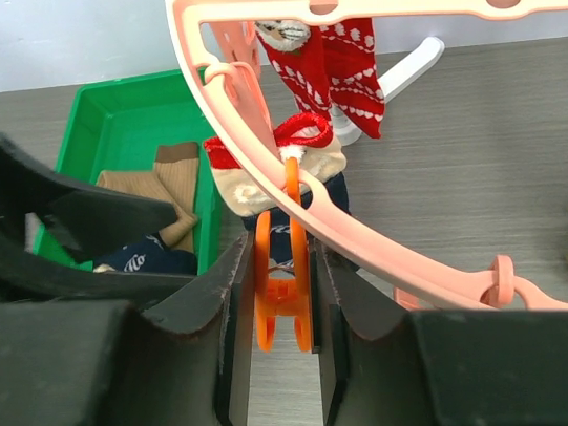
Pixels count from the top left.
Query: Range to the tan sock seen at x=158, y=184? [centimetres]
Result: 57 centimetres.
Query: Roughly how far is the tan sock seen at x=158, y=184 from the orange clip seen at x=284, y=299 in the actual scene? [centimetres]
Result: 47 centimetres.
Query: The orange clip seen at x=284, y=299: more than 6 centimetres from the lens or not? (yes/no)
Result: Yes.
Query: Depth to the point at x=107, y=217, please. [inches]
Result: 11 inches.
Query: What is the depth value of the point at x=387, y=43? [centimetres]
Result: 59 centimetres.
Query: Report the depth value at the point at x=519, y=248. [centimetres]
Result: 46 centimetres.
